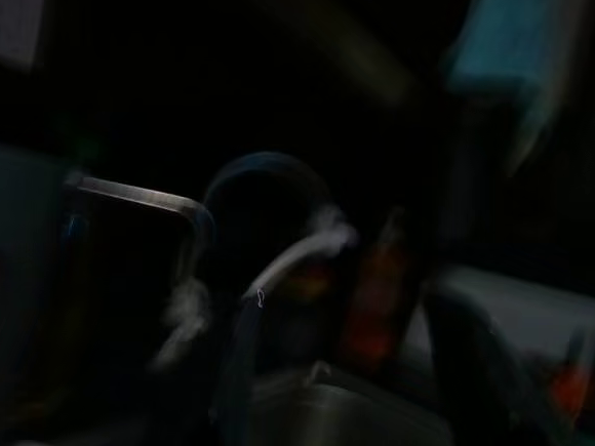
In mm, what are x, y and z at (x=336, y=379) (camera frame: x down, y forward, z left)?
(249, 659, -62)

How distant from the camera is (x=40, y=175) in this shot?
0.281 meters

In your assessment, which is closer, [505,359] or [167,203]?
[505,359]

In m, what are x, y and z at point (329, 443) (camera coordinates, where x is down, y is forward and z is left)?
(0.332, 0.625, -0.048)

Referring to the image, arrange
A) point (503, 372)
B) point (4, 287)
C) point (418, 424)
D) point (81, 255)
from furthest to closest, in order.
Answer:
point (418, 424) > point (81, 255) > point (4, 287) > point (503, 372)

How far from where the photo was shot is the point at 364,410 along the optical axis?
2.051ft

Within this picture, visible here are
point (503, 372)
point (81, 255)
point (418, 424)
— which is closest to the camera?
point (503, 372)

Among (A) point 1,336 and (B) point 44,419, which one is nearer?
(A) point 1,336

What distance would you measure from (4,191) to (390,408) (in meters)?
0.554

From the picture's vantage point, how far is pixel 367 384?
650mm

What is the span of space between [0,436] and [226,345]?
1.073ft

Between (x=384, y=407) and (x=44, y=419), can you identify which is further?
(x=384, y=407)

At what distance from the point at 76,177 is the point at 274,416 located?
41.0 cm

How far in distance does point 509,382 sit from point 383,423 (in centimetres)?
60.8

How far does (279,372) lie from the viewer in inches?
23.67

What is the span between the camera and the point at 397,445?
59.3 centimetres

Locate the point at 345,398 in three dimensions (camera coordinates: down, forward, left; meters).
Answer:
(0.269, 0.636, -0.072)

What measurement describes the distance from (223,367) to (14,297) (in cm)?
27.0

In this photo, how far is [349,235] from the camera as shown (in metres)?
0.533

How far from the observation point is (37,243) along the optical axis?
0.941 feet

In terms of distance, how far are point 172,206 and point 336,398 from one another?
1.420 feet

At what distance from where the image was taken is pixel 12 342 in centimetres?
28.9

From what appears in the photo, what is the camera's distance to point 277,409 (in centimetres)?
56.3
